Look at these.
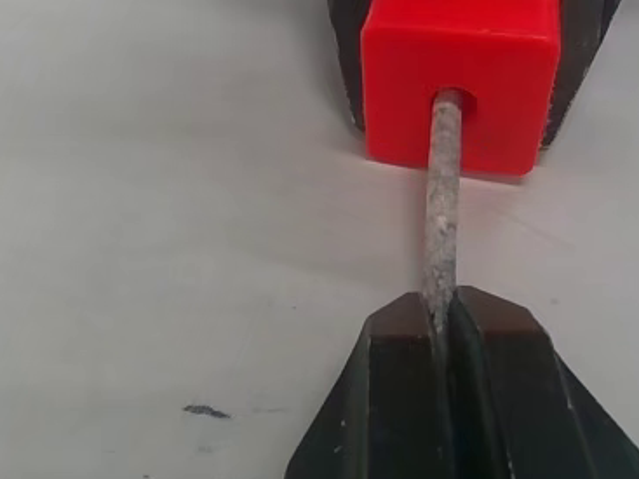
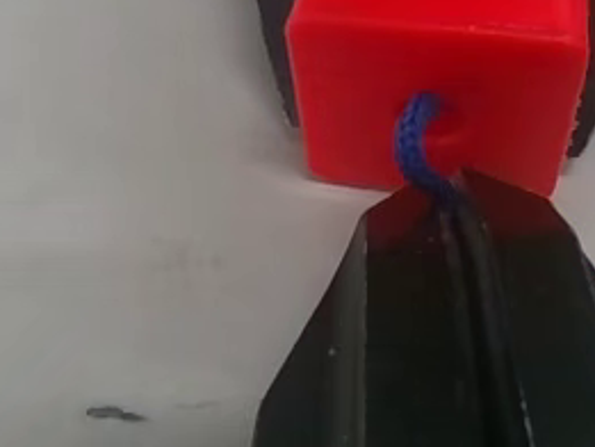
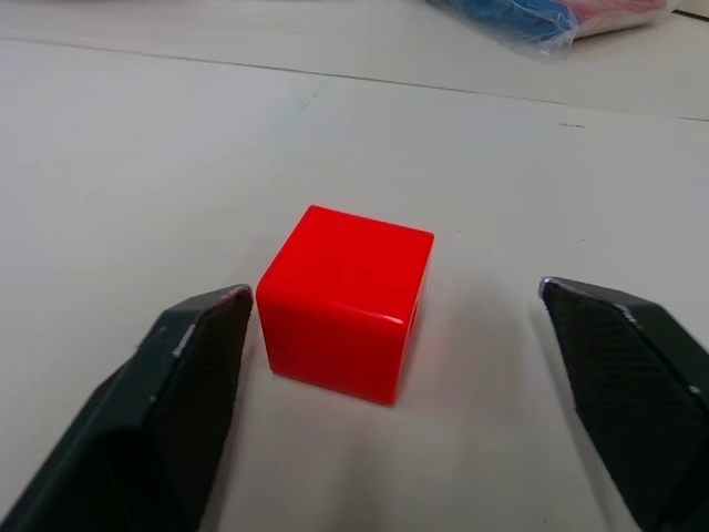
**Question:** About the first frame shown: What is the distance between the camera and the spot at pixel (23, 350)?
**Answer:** about 104 mm

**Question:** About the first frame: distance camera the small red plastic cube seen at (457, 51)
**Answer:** about 101 mm

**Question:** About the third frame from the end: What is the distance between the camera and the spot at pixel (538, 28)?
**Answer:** about 97 mm

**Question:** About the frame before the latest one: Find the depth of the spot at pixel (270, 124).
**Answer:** about 118 mm

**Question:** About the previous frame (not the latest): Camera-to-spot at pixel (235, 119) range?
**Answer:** about 118 mm

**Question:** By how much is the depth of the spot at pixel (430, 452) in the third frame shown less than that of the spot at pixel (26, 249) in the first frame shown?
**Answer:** 23 mm

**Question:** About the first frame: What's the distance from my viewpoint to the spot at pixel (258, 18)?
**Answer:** about 138 mm

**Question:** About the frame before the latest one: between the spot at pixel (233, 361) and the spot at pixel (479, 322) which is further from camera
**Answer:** the spot at pixel (233, 361)

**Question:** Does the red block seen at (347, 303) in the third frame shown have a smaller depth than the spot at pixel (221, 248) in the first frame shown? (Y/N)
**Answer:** Y

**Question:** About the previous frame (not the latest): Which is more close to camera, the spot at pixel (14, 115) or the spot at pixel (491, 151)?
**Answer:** the spot at pixel (491, 151)

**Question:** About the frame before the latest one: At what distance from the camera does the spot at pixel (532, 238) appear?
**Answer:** about 76 mm

